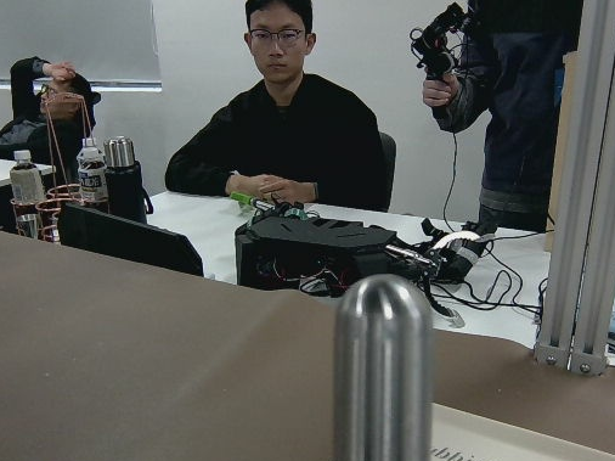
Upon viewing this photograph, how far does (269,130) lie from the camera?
5.437 ft

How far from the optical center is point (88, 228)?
103.1 centimetres

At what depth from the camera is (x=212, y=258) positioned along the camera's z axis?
46.52 inches

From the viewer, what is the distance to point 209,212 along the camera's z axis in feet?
4.86

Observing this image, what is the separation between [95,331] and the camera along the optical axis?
0.70 meters

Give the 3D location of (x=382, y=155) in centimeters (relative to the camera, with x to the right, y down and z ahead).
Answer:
(22.1, -22.3, 165.9)

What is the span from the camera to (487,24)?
3.572 feet

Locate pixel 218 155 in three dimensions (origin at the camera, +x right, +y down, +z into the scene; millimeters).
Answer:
(-265, -224, 1686)

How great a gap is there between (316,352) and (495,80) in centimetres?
114.6

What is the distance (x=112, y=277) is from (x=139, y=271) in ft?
0.13

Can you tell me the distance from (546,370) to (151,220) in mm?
1090

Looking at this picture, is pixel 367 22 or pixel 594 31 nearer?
pixel 594 31

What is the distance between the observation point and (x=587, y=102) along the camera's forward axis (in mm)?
487

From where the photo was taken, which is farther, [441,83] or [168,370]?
[441,83]

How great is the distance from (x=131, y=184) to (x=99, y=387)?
67.3cm

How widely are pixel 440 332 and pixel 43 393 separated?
43.6cm

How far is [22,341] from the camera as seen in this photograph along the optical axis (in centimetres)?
68.3

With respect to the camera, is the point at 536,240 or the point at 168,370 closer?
the point at 168,370

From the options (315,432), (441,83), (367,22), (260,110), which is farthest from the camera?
(367,22)

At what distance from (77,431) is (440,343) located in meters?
0.38

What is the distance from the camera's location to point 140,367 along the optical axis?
2.024 ft

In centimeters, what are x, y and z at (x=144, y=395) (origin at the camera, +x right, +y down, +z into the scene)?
(-16.4, 16.6, 56.8)

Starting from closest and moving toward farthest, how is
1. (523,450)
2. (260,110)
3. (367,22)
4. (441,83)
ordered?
(523,450) → (441,83) → (260,110) → (367,22)
